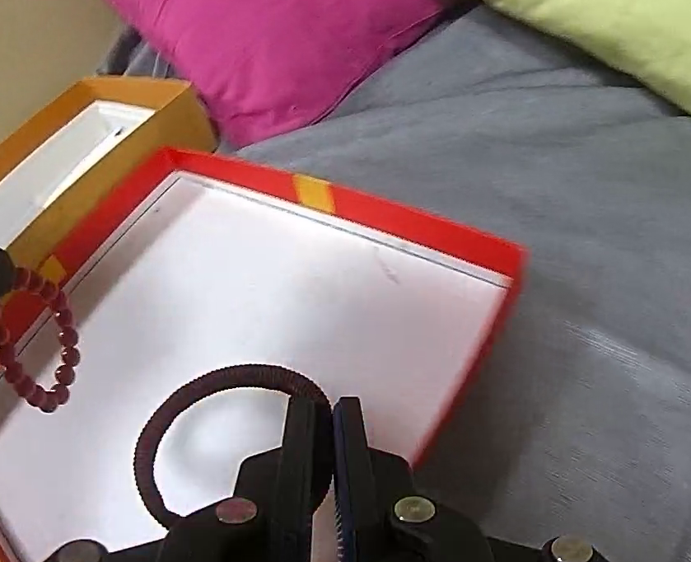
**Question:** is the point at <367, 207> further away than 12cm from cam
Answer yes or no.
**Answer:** Yes

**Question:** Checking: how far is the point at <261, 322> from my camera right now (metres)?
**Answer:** 0.255m, roughly.

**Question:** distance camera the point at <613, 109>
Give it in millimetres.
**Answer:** It's roughly 324mm from the lens.

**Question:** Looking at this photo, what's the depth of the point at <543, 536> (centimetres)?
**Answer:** Depth: 16.5cm.

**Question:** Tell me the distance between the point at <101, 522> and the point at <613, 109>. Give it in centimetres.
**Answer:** Looks like 41.5cm.

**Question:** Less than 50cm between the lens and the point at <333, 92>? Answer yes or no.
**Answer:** Yes

